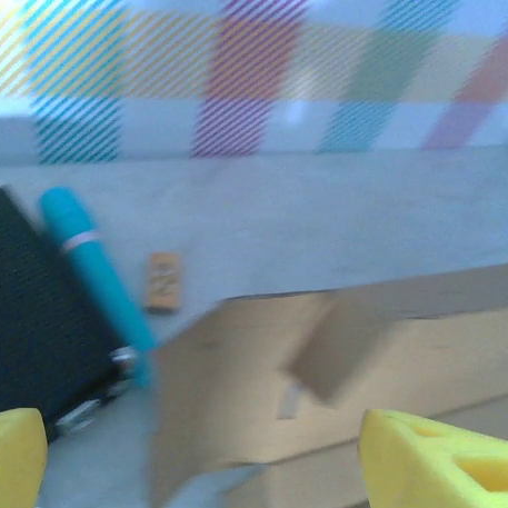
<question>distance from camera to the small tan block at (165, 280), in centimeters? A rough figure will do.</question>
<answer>It's about 41 cm away.</answer>
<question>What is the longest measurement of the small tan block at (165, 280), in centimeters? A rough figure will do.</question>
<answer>My estimate is 6 cm.</answer>
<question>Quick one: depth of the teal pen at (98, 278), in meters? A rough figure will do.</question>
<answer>Estimated at 0.37 m.</answer>
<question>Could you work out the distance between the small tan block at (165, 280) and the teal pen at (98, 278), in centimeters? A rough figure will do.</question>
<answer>Somewhere around 7 cm.</answer>
